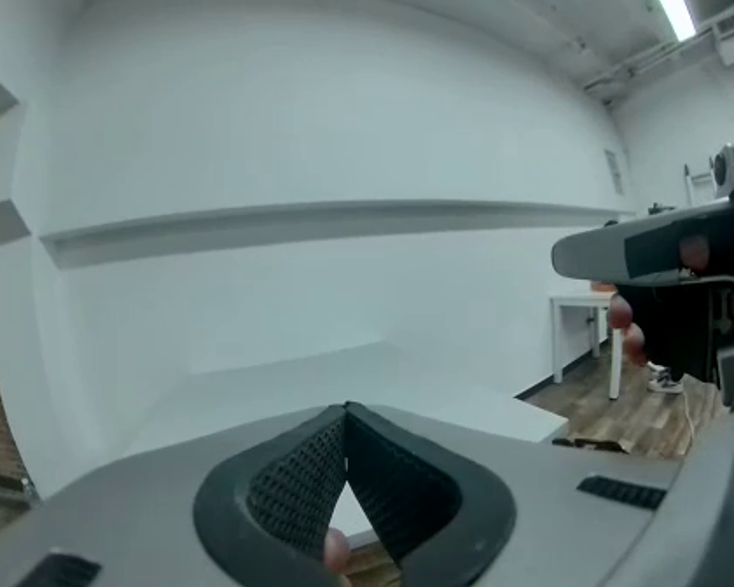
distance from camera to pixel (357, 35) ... 122.1 centimetres
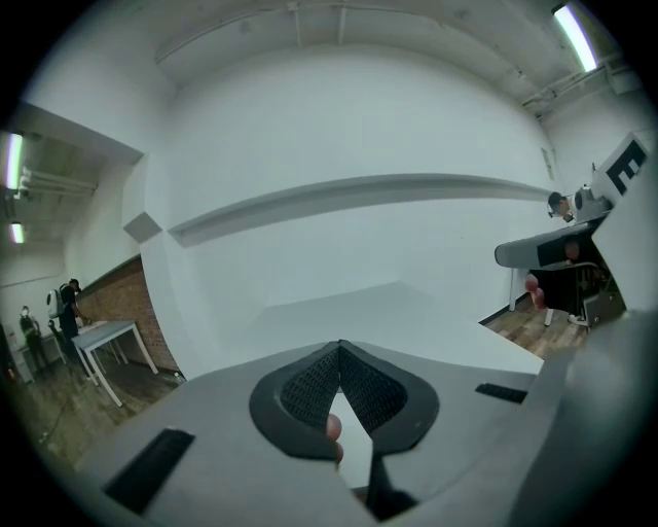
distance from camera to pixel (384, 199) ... 104.0 centimetres
